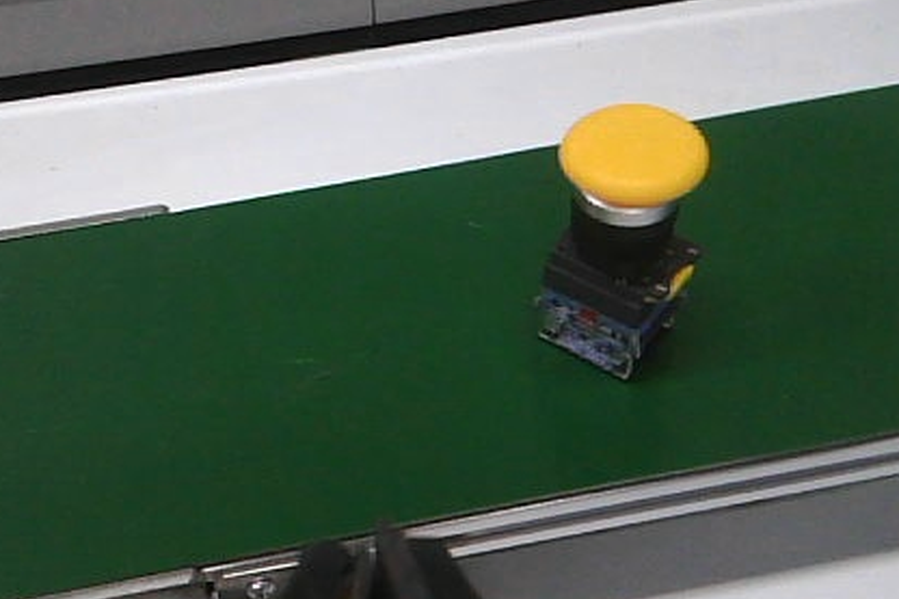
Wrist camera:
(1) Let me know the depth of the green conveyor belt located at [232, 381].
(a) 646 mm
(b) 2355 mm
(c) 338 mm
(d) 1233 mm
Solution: c
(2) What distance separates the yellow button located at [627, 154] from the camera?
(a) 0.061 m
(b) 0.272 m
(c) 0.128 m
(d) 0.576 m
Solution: b
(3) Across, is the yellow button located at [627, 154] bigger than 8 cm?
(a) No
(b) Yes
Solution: a
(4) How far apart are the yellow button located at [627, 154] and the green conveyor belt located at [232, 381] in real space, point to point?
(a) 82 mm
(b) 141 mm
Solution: b
